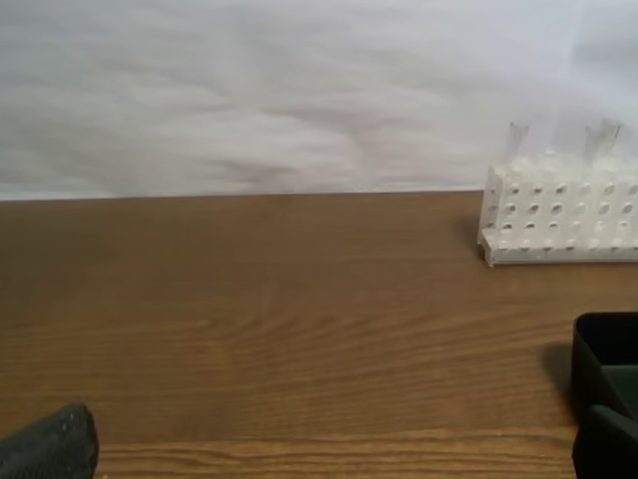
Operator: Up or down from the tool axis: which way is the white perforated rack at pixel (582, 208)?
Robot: Go down.
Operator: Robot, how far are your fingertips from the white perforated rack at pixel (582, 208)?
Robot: 16.9 inches from the fingertips.
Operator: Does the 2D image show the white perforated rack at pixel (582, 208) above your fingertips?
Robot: Yes.
